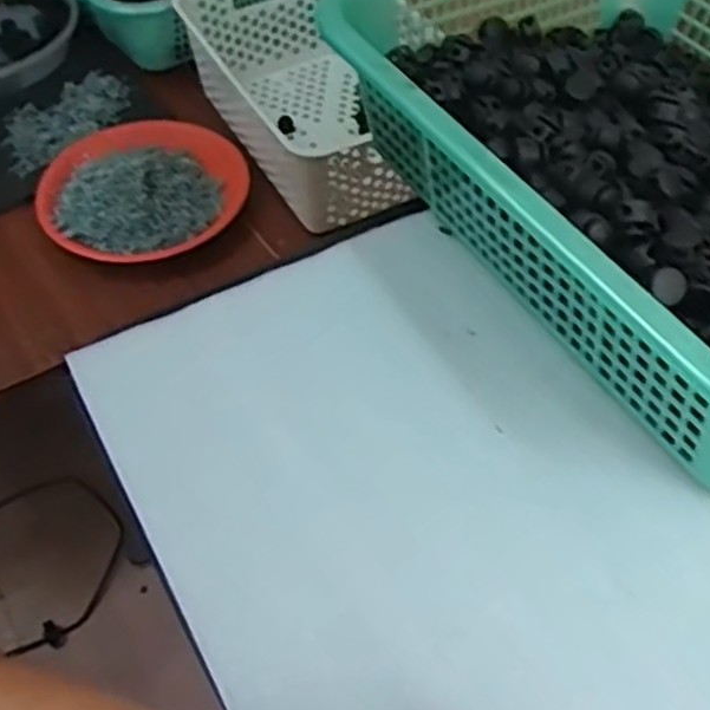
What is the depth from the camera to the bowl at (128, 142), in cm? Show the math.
Edges: (34, 210), (250, 174)
True size across the line of sight ≈ 21.1 cm
Size in pixels = √((250 − 34)² + (210 − 174)²) = 219 px
Focal length ≈ 870 px
Distance from the camera = focal length × true size / size in pixels = 870 × 21.1 / 219 = 83.8 cm
